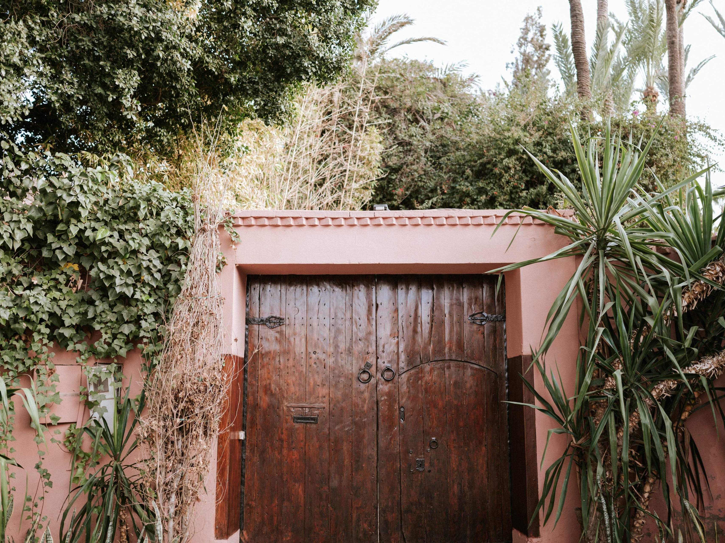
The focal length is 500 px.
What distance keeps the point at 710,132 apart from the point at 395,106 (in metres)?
5.56

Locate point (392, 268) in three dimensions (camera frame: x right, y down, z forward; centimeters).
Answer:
(24, -2, 404)

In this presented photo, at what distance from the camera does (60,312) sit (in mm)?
3559

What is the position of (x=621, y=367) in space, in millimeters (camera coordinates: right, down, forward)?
(1669, 617, 3197)

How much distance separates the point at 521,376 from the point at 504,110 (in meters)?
6.19

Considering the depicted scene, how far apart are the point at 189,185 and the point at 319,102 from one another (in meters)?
3.32

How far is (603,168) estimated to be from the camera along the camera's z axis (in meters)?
3.21

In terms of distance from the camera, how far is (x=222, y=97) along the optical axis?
6.41 m

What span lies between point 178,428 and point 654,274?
333 cm

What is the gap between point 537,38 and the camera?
48.6 feet

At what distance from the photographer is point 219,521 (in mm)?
3586

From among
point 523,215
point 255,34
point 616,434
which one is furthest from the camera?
point 255,34

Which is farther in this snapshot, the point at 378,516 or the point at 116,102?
the point at 116,102

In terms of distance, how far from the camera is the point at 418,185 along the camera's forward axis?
366 inches

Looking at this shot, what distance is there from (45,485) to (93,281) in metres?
1.39

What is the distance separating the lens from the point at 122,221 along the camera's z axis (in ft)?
12.1

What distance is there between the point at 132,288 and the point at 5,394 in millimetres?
1028

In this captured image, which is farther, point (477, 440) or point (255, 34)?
point (255, 34)

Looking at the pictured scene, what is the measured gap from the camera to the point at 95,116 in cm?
527

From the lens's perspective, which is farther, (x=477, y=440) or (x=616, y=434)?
(x=477, y=440)

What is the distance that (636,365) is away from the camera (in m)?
3.03

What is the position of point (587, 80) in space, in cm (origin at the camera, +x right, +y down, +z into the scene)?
(376, -320, 834)

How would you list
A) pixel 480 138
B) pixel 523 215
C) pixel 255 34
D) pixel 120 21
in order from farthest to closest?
pixel 480 138 → pixel 255 34 → pixel 120 21 → pixel 523 215
